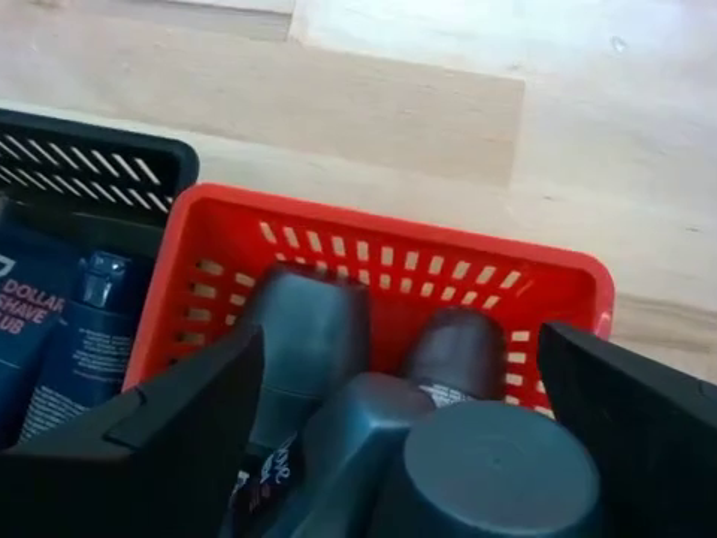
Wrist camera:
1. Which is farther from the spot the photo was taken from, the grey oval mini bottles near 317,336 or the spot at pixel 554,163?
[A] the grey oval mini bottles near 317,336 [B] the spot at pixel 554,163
B
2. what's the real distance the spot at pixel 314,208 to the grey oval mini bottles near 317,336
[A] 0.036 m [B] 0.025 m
A
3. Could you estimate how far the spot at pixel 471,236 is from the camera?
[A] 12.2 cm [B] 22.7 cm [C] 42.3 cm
A
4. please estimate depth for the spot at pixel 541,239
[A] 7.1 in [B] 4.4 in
A
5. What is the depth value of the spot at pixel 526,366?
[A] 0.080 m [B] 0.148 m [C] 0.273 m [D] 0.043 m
B
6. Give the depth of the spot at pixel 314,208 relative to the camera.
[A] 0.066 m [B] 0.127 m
B
